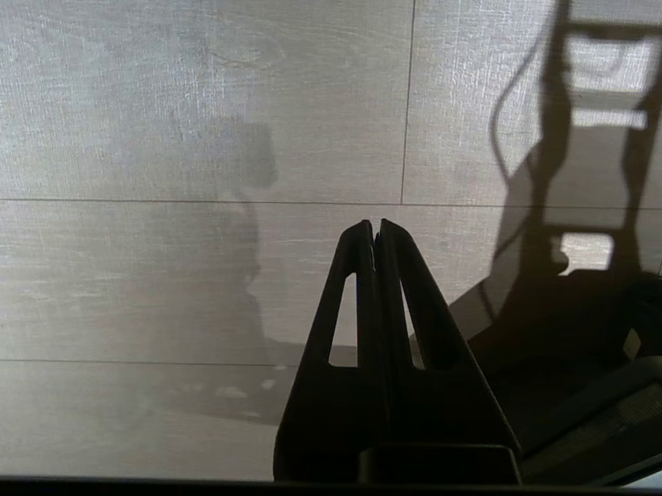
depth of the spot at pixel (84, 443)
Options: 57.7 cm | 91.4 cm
57.7 cm
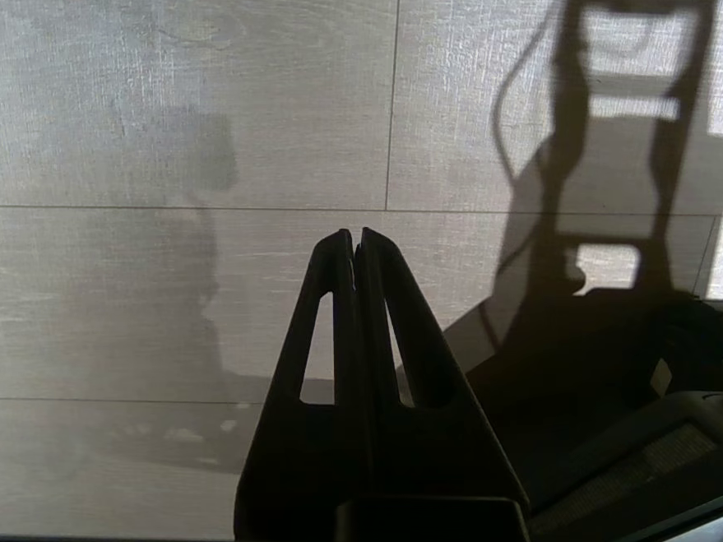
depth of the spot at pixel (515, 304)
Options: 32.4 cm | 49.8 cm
49.8 cm
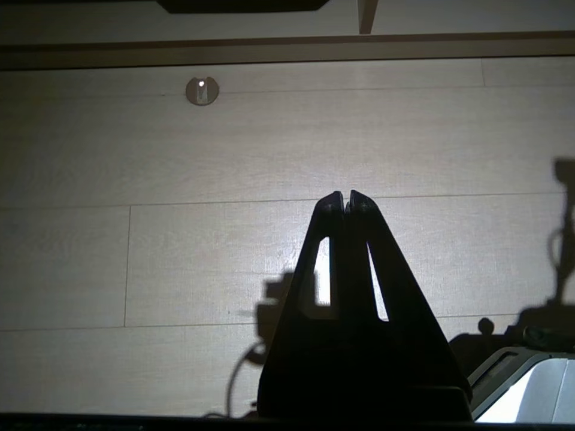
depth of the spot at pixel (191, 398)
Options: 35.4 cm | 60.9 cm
60.9 cm
